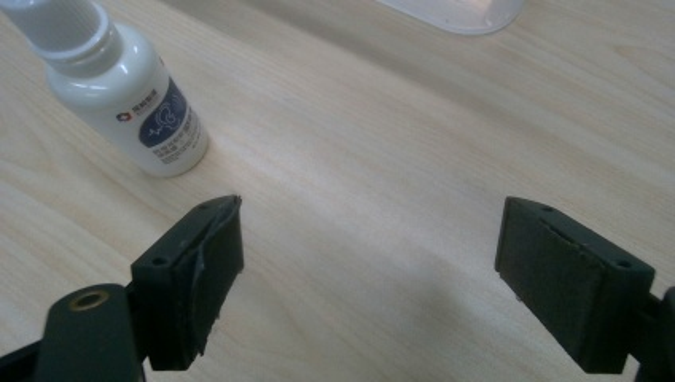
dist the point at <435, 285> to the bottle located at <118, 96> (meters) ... 0.117
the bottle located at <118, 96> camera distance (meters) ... 0.096
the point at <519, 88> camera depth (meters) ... 0.157
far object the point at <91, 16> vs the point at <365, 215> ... point at <365, 215>
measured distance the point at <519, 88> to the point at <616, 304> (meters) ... 0.121
